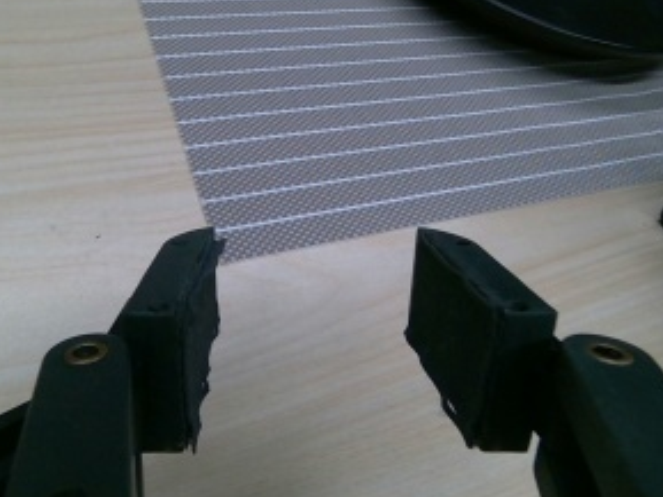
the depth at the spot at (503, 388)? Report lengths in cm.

It's about 7.9 centimetres away.

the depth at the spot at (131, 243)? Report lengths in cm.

It's about 15.5 centimetres away.

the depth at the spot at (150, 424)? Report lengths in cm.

It's about 7.5 centimetres away.

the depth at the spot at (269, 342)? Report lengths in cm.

It's about 15.2 centimetres away.

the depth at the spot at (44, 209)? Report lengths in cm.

It's about 15.3 centimetres away.

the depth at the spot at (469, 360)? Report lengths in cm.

It's about 8.3 centimetres away.

